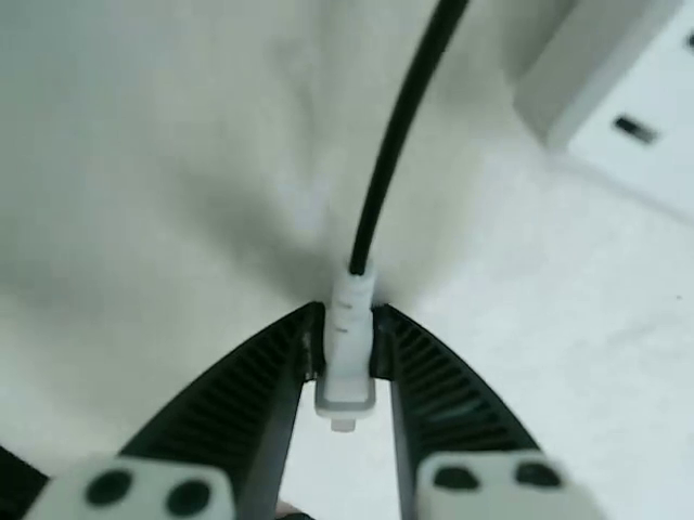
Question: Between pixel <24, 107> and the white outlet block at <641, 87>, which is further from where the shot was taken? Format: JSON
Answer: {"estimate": "pixel <24, 107>"}

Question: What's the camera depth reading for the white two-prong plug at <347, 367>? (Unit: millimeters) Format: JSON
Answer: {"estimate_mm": 116}

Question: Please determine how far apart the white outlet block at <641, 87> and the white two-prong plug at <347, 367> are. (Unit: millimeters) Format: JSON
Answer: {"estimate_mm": 81}

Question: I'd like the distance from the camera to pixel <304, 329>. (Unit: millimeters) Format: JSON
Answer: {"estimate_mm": 111}

